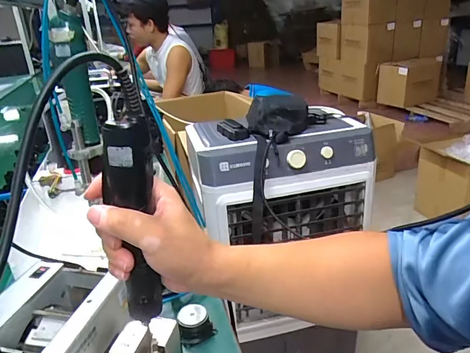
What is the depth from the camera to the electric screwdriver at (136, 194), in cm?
34.2
